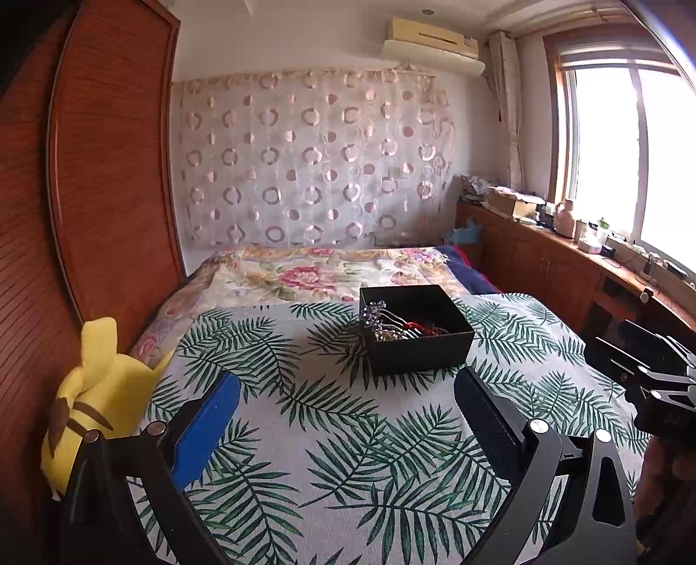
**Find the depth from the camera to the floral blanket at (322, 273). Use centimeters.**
Approx. 126.5 centimeters.

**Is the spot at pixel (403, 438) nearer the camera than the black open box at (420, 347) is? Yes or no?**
Yes.

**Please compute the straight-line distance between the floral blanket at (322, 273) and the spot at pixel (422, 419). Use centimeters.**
Approx. 105.7 centimeters.

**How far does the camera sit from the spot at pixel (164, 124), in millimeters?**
Approx. 813 millimeters.

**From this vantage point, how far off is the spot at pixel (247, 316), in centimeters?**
Approx. 42.4 centimeters.

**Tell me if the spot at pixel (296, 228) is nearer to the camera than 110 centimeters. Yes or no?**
No.

